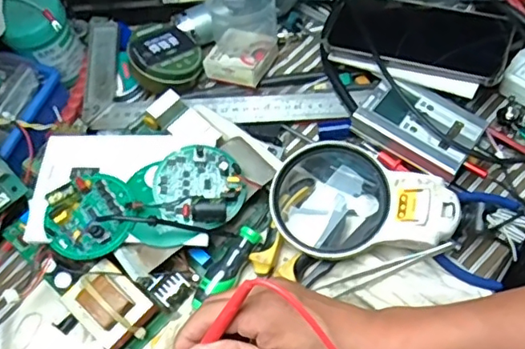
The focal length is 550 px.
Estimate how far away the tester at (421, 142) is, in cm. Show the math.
Edge pixels: (366, 98), (471, 152)
Physical size ≈ 10.7 cm
Size in pixels = √((471 - 366)² + (152 - 98)²) = 118 px
Distance = focal length · physical size / size in pixels = 550 · 10.7 / 118 = 49.9 cm
